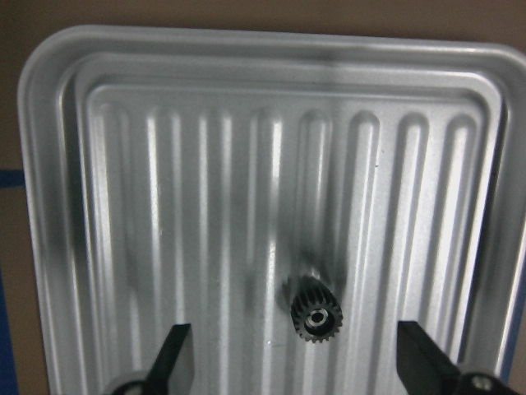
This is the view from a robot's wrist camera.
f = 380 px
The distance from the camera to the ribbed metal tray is 15.7 cm.
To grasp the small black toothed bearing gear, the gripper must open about 2.1 cm.
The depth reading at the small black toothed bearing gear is 16.6 cm.
